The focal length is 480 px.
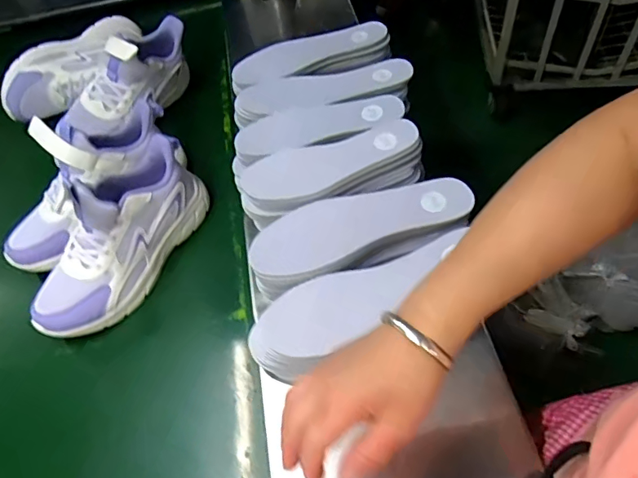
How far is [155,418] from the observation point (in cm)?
49.7

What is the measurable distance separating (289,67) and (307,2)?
1.110 feet

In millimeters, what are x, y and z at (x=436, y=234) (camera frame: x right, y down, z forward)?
(119, -5, 493)

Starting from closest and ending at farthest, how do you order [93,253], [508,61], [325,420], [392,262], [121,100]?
[325,420]
[392,262]
[93,253]
[121,100]
[508,61]

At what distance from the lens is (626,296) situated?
3.808ft

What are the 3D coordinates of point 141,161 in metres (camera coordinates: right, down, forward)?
(-0.229, -0.100, 0.623)

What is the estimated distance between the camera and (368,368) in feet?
0.94

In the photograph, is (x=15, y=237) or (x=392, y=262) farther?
(x=15, y=237)

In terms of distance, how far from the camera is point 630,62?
154.6 centimetres

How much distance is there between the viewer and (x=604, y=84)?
156.3 cm

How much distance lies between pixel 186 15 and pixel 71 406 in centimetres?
85.2

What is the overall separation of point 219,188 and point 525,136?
151.9 cm

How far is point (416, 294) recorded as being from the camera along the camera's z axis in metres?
0.31

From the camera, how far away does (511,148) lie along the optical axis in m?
1.88

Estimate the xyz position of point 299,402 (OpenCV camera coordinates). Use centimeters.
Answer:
(-1.3, 10.5, 31.1)

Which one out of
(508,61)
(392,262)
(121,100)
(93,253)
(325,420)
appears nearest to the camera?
(325,420)

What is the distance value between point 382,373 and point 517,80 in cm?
154.7

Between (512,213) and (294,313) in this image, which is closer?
(512,213)

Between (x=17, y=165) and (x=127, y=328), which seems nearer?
(x=127, y=328)

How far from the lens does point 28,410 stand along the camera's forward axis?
50.7 cm

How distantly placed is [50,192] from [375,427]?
544 mm

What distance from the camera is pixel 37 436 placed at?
481 mm

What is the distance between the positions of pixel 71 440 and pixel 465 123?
67.62 inches
